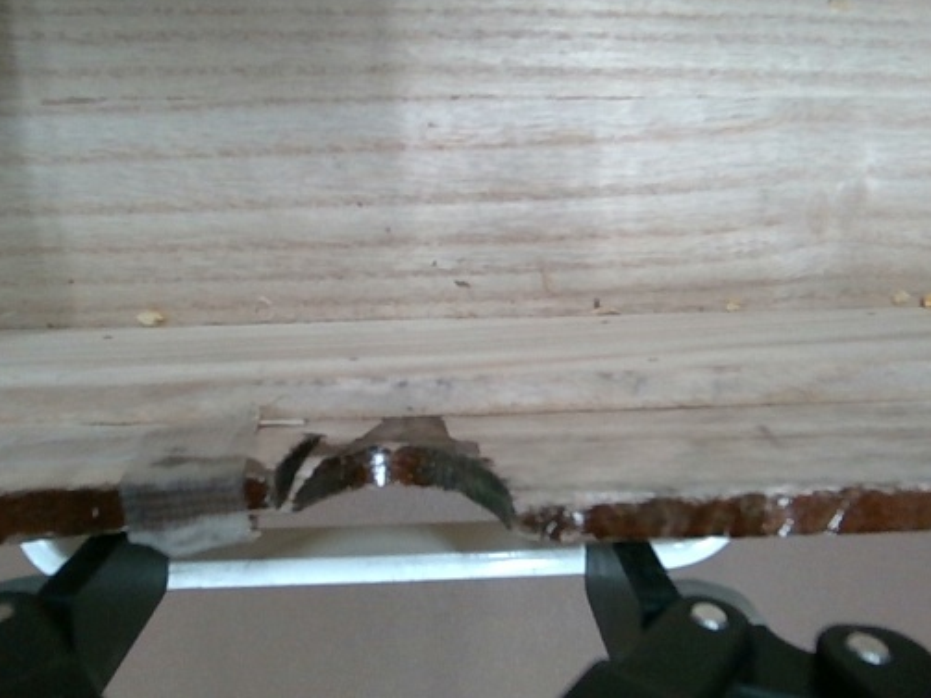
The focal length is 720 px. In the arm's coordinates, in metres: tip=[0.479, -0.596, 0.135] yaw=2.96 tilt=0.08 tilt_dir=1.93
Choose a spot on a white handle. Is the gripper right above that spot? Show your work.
White handle: pixel (378, 554)
Spot straight below the gripper: (379, 435)
Offset right in the picture: about 0.000 m
Offset up in the picture: about -0.017 m
Picture right, in the arm's axes = (cos(yaw), sin(yaw)) = (cos(2.96), sin(2.96)) = (-0.984, 0.181)
Picture up, in the arm's axes = (-sin(yaw), cos(yaw)) = (-0.181, -0.984)
Move = offset right * picture right + offset up * picture up = 0.000 * (-0.984, 0.181) + (-0.017) * (-0.181, -0.984) = (0.003, 0.017) m
Target = tip + move = (0.479, -0.596) + (0.003, 0.017) = (0.482, -0.579) m
Distance to move = sqrt(0.003^2 + 0.017^2) = 0.017 m
Lined up (within 0.02 m)? 0.017 < 0.02, so yes
